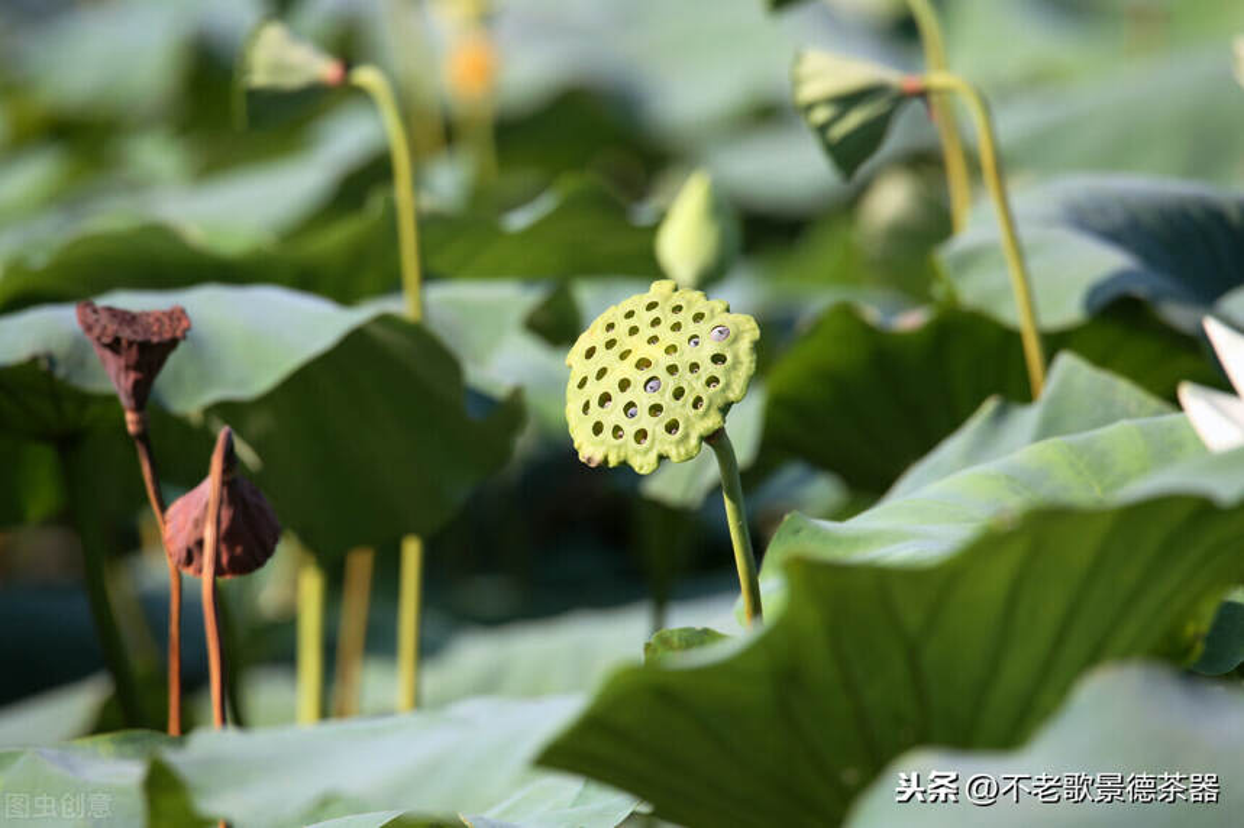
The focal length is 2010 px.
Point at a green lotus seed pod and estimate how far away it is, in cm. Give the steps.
Pixel: (656, 377)
Endpoints: (575, 446), (737, 313)
Size in pixels = sqrt((737 - 575)^2 + (446 - 313)^2) = 210 px
Real size ≈ 10.0 cm
Distance from the camera = focal length * real size / size in pixels = 2010 * 10.0 / 210 = 95.7 cm
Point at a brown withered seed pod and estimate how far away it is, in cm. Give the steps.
Pixel: (235, 526)
Endpoints: (164, 540), (275, 514)
Size in pixels = sqrt((275 - 164)^2 + (540 - 514)^2) = 114 px
Real size ≈ 5.9 cm
Distance from the camera = focal length * real size / size in pixels = 2010 * 5.9 / 114 = 104.0 cm
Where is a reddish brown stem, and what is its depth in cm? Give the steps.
Pixel: (173, 571)
Endpoints: (141, 411), (178, 733)
Size in pixels = sqrt((178 - 141)^2 + (733 - 411)^2) = 324 px
Real size ≈ 17.9 cm
Distance from the camera = focal length * real size / size in pixels = 2010 * 17.9 / 324 = 111.0 cm
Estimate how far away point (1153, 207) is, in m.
1.58
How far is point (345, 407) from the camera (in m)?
1.43
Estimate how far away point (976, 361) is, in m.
1.55
